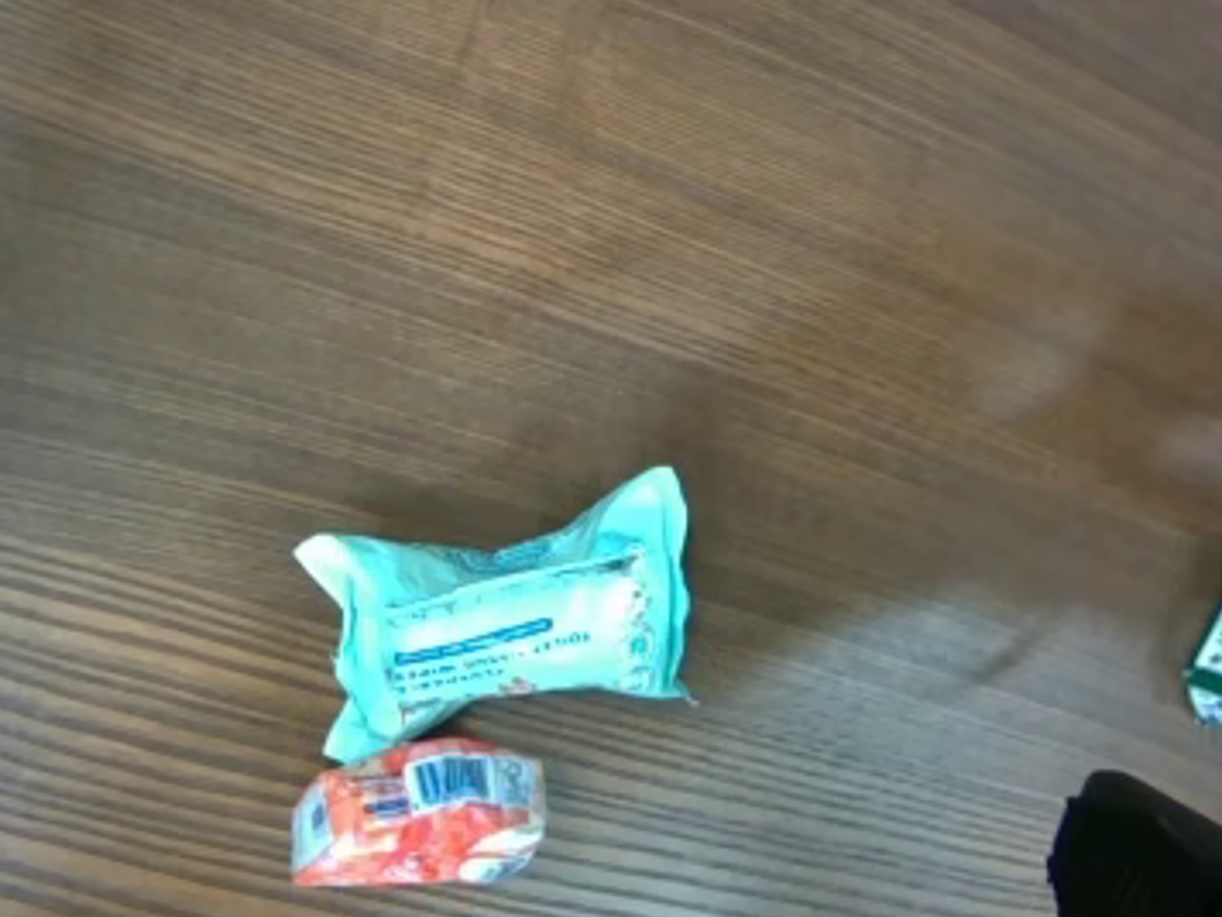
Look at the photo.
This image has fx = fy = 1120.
<question>If you were aiming the camera, would you swing it right or left to put the orange packet at x=427, y=815 dead centre?</question>
<answer>left</answer>
<question>If a printed copy of the photo were rotated by 180 degrees once, where would the orange packet at x=427, y=815 be, right or left?</question>
<answer>right</answer>
<question>After a quarter turn clockwise of the image, which of the orange packet at x=427, y=815 or the teal packet at x=550, y=613 lies closer to the right edge?</question>
<answer>the teal packet</answer>
